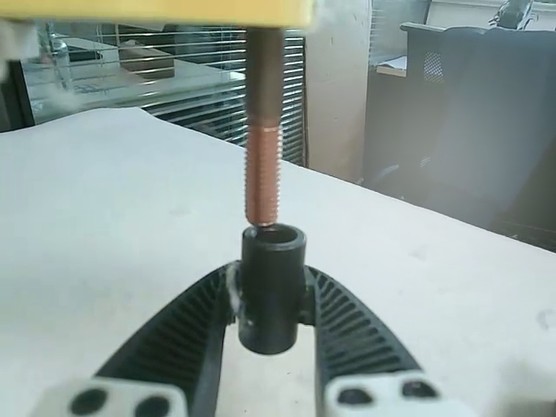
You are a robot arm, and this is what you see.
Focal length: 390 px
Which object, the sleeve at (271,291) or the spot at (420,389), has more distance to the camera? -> The sleeve at (271,291)
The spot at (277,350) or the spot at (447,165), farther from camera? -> The spot at (447,165)
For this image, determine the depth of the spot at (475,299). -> 13.4 inches
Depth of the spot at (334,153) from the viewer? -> 57.5 inches
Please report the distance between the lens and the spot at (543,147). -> 17.8 inches
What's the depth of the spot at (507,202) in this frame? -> 18.8 inches
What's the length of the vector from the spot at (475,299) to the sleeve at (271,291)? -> 11.2 inches
